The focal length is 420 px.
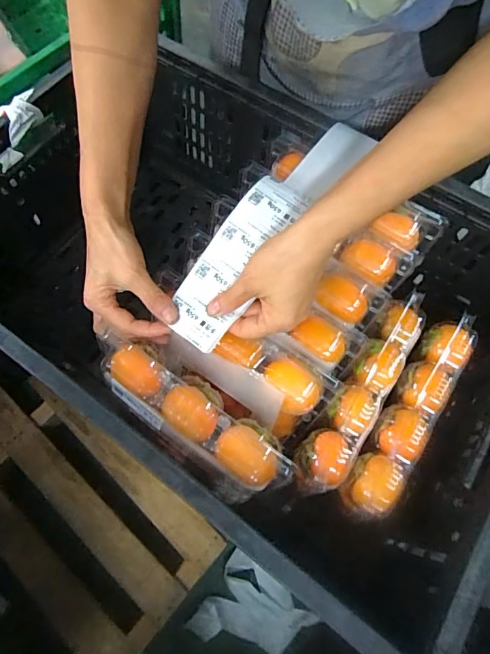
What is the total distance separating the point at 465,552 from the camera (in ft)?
1.071

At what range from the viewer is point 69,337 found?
25.45 inches

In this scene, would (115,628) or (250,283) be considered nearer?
(250,283)

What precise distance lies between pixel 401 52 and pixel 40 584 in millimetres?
1026

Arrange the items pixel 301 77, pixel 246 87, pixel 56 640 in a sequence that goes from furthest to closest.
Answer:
pixel 56 640, pixel 246 87, pixel 301 77

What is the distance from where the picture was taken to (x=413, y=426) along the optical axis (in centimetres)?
40.0

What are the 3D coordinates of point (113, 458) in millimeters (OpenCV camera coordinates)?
(-290, 281, 922)

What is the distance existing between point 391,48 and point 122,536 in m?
0.919

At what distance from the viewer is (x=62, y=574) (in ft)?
2.836

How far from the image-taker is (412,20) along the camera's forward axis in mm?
279

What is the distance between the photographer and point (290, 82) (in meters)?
0.441

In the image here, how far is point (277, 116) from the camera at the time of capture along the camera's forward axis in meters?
0.476

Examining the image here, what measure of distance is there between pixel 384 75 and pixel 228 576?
0.976 meters

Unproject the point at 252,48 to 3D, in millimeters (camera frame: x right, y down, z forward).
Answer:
(7, -305, 444)

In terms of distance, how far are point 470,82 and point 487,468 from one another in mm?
293

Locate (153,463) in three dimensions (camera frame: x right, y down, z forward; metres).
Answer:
(-0.071, 0.101, 0.322)

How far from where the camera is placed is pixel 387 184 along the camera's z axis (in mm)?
302

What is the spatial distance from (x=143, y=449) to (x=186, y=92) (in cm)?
44.9

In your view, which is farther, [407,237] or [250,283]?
[407,237]

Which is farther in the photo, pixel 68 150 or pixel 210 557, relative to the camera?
pixel 210 557

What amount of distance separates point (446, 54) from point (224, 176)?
32.6cm

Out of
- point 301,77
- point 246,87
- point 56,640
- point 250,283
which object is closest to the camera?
point 250,283

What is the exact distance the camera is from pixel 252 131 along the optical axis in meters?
0.516
